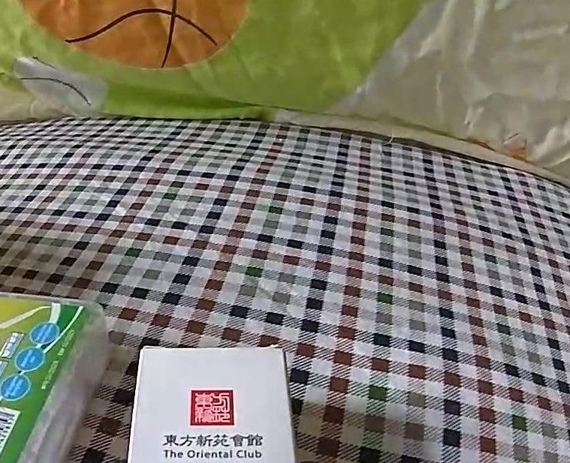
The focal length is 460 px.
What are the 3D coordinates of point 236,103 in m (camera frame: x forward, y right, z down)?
(0.303, -0.029, -0.088)

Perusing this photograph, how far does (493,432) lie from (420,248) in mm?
100

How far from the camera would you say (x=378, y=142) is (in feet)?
1.01

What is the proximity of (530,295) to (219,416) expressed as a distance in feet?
0.55

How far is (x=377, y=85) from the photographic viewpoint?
0.28 metres

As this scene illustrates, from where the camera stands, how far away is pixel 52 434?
102 millimetres

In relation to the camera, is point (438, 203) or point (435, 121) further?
point (435, 121)

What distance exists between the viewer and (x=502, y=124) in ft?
0.94

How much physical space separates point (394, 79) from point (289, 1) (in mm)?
78

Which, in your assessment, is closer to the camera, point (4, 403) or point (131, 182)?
point (4, 403)

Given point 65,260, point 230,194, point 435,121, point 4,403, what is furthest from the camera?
point 435,121

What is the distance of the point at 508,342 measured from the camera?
0.572ft

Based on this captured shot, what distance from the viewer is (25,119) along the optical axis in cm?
32.6

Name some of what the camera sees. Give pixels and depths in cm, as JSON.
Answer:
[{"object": "checked tablecloth", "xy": [433, 304], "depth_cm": 18.8}]

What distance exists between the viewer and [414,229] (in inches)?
9.10

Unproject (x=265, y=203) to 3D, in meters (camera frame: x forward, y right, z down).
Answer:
(0.238, -0.010, -0.014)

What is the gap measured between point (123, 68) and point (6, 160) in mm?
102

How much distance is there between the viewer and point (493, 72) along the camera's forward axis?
26.6cm
